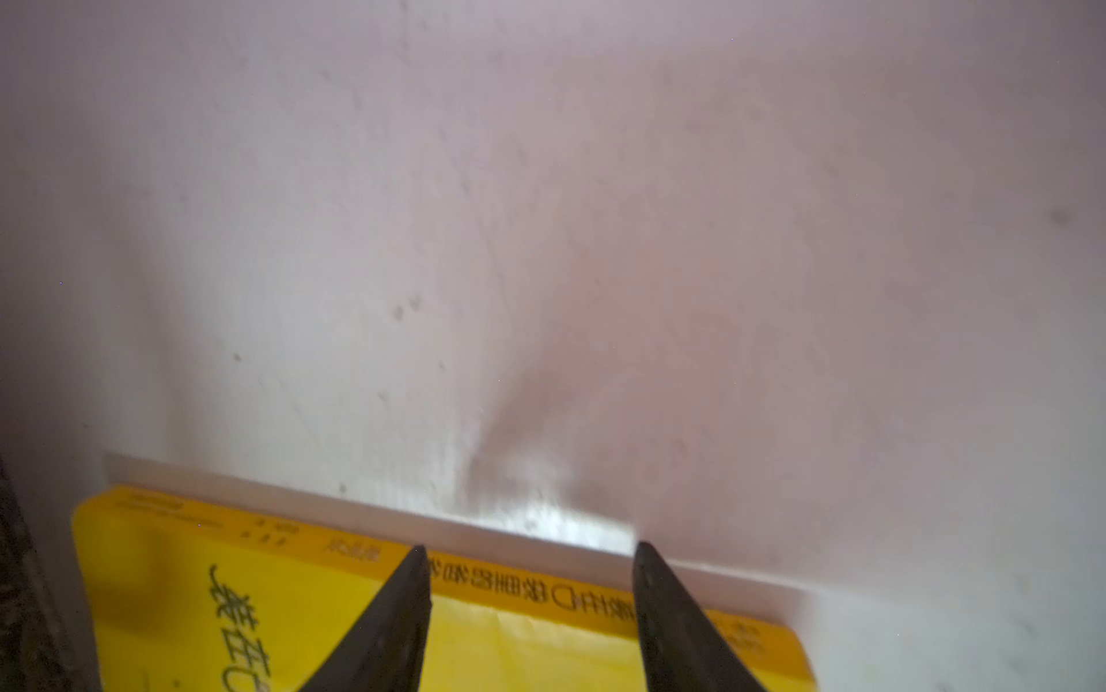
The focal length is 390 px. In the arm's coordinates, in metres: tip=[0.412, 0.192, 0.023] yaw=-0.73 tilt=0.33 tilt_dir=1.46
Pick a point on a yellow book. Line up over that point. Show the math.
Yellow book: at (228, 597)
Where the gripper would land: (548, 531)
Offset right in the picture: about -0.091 m
Offset up in the picture: about -0.021 m
Picture right, in the arm's axes = (cos(yaw), sin(yaw)) = (cos(-0.73), sin(-0.73)) = (0.745, -0.667)
Picture up, in the arm's axes = (-sin(yaw), cos(yaw)) = (0.667, 0.745)
Move = offset right * picture right + offset up * picture up = -0.091 * (0.745, -0.667) + (-0.021) * (0.667, 0.745) = (-0.082, 0.045) m
Target = tip + move = (0.412, 0.192) + (-0.082, 0.045) = (0.330, 0.237) m
Length of the move = sqrt((-0.082)^2 + 0.045^2) = 0.094 m
Lined up before moving (within 0.02 m)? 0.094 >= 0.02, so no
